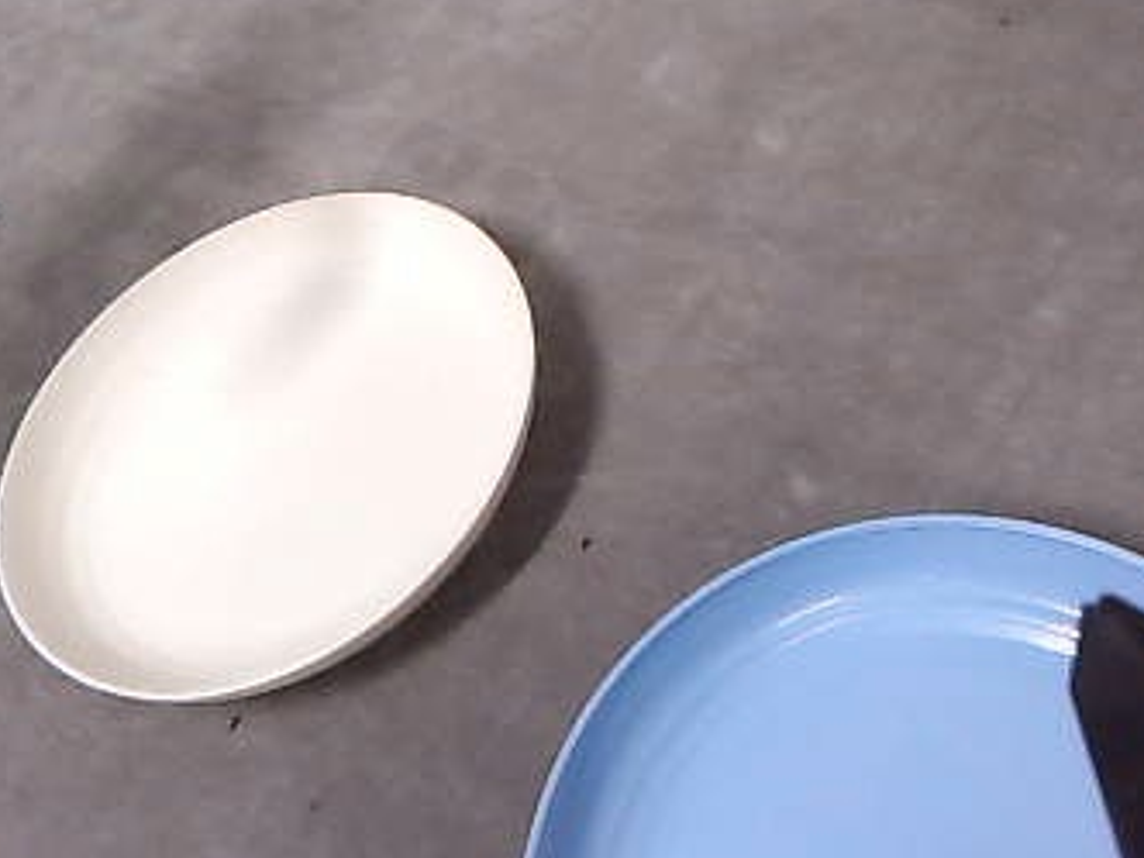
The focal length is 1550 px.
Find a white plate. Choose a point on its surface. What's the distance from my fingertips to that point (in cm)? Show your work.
Where the fingertips would meet: pixel (515, 650), depth ≈ 12.3 cm
White plate: pixel (273, 439), depth ≈ 54.5 cm
Forward = object depth - fingertip depth = 54.5 - 12.3 = 42.2 cm
Right of the fingertips ≈ -8.1 cm
Down from the fingertips ≈ 2.7 cm
Distance = √(forward² + right² + down²) = √(42.2² + (-8.1)² + 2.7²) = 43.1 cm
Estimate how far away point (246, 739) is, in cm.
47.4
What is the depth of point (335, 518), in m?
0.506
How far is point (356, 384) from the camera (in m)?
0.545
